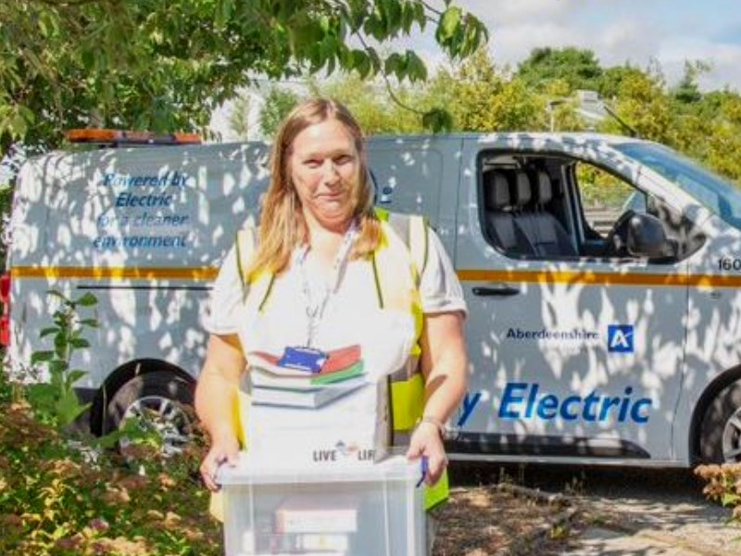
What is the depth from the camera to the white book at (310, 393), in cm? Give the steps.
Opposite edges: (249, 392), (368, 385)
Real span across the view ≈ 24.3 cm
Span in the image = √((368 - 249)² + (392 - 385)²) = 119 px
Focal length ≈ 1410 px
Distance from the camera = focal length × real span / span in the image = 1410 × 24.3 / 119 = 287.9 cm
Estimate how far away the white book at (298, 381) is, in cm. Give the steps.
Opposite edges: (247, 380), (360, 381)
Real span across the view ≈ 23.4 cm
Span in the image = √((360 - 247)² + (381 - 380)²) = 113 px
Distance from the camera = focal length × real span / span in the image = 1410 × 23.4 / 113 = 292.0 cm
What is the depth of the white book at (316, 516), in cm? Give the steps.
Opposite edges: (275, 514), (357, 514)
Real span across the view ≈ 16.3 cm
Span in the image = 357 - 275 = 82 px
Distance from the camera = focal length × real span / span in the image = 1410 × 16.3 / 82 = 280.3 cm
